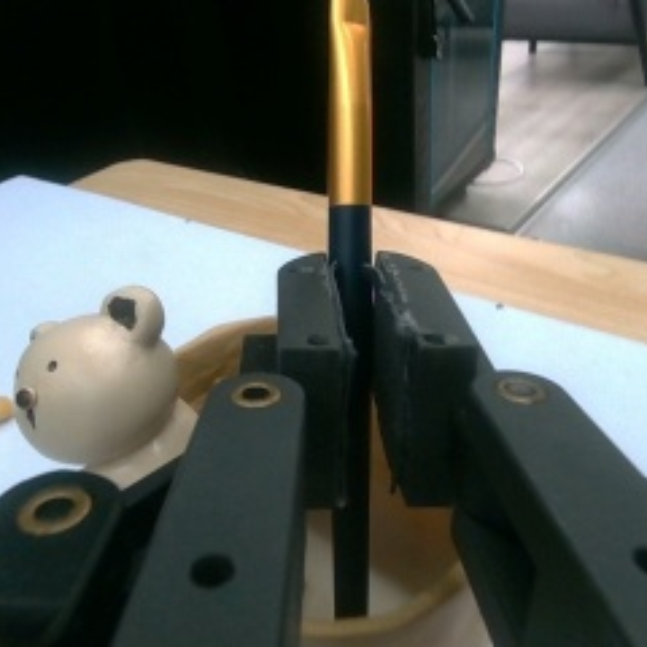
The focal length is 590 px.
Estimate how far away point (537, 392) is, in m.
0.07
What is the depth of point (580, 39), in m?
2.82
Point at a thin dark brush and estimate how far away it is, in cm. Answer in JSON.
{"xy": [351, 243], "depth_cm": 9.3}
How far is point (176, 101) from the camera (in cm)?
124.8
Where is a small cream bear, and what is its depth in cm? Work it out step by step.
Pixel: (98, 376)
Endpoints: (23, 432), (178, 362)
Apparent span = sqrt((178 - 23)^2 + (432 - 362)^2) = 170 px
Actual span: about 2.3 cm
Distance from the camera = focal length * actual span / apparent span = 590 * 2.3 / 170 = 8.0 cm
